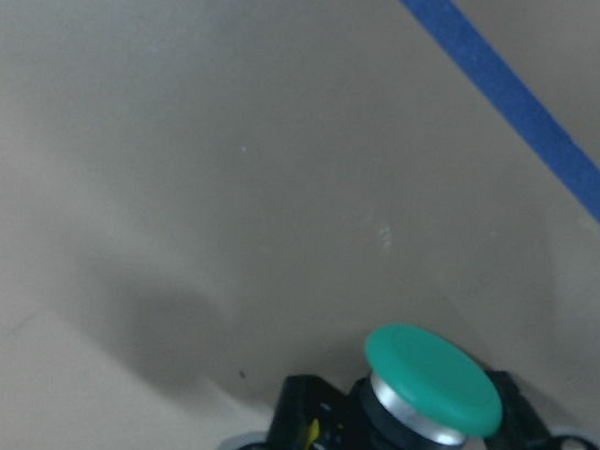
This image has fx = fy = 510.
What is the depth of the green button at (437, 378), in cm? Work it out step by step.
True size ~ 3.9 cm
Endpoints: (380, 329), (496, 430)
Size in pixels = sqrt((496 - 380)**2 + (430 - 329)**2) = 154 px
Distance = focal length * true size / size in pixels = 510 * 3.9 / 154 = 12.9 cm
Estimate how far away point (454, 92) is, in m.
0.139
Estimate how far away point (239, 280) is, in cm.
14.6
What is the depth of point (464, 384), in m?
0.131
